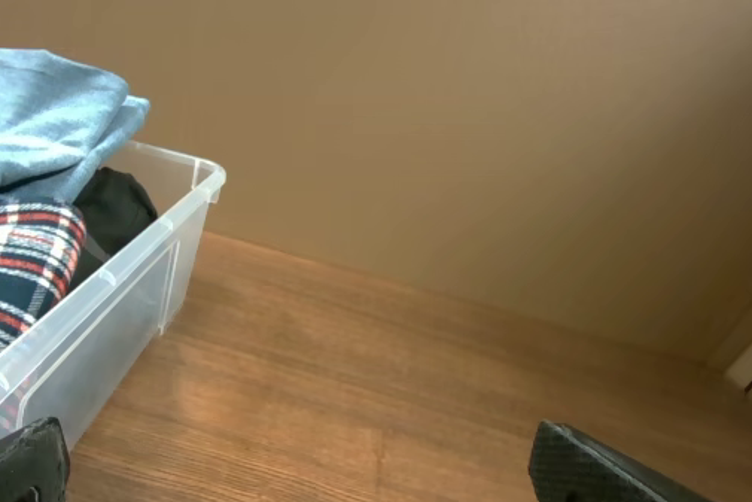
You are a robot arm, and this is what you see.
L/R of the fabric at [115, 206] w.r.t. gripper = left
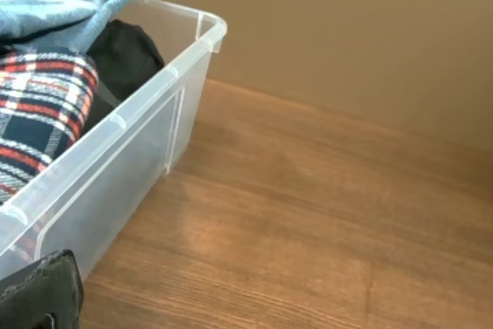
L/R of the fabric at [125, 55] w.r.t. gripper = left
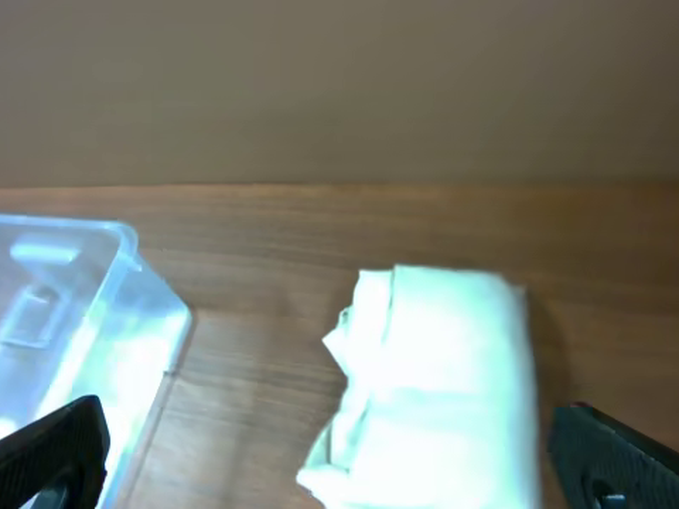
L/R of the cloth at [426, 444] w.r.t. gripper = right
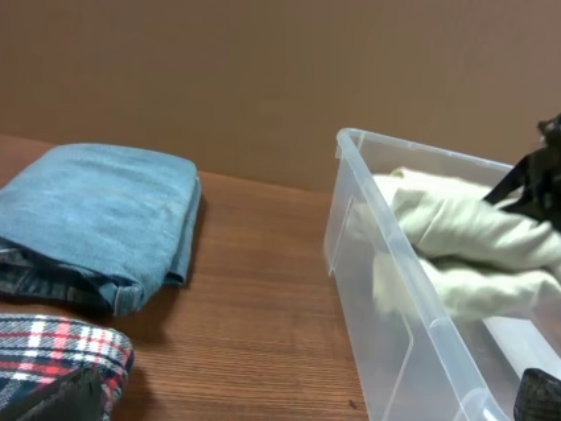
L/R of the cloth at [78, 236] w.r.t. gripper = left
